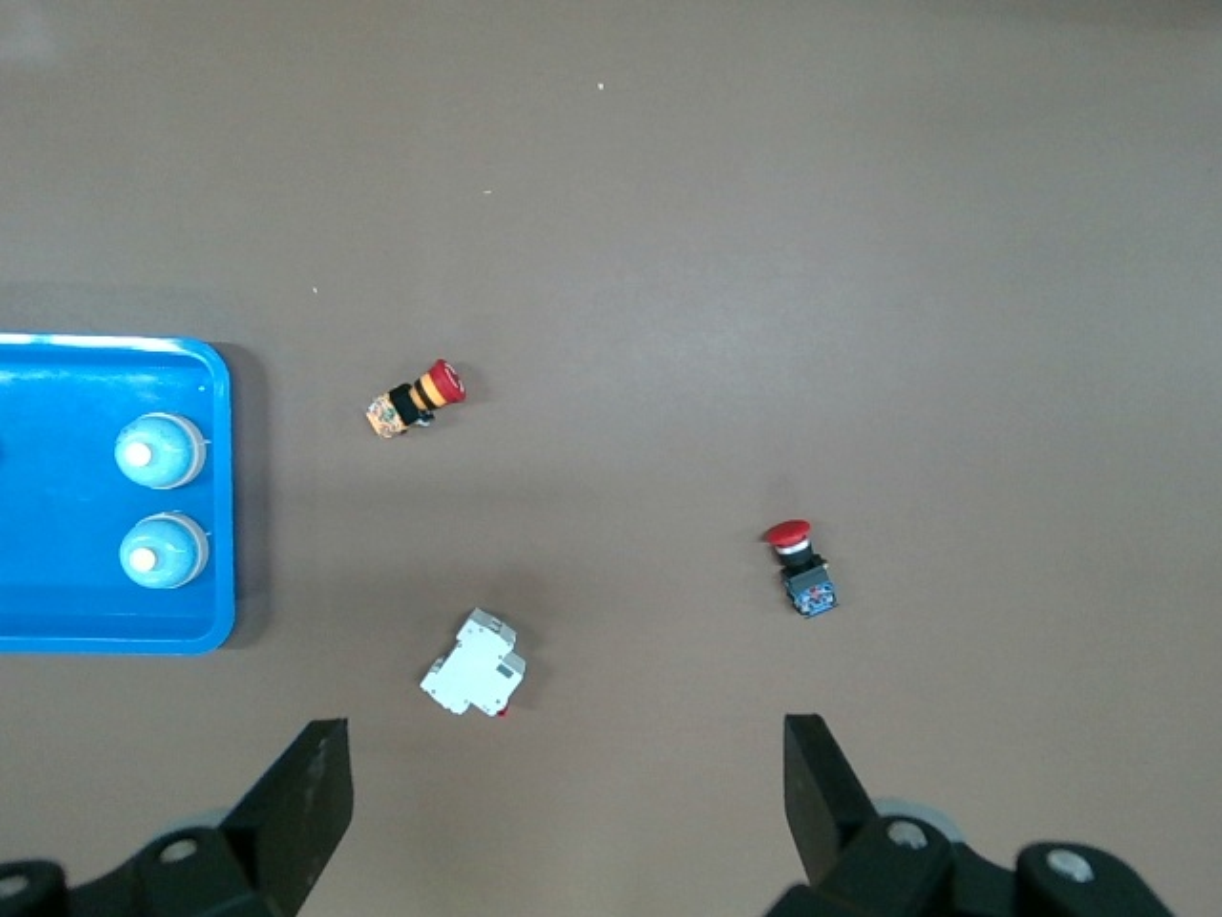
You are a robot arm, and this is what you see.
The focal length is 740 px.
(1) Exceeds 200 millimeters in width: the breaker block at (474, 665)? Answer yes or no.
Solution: no
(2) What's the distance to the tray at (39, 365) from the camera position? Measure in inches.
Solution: about 24.3 inches
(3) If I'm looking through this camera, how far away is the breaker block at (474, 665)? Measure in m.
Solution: about 0.616 meters
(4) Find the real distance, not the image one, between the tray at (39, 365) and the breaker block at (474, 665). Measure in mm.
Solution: about 446 millimeters
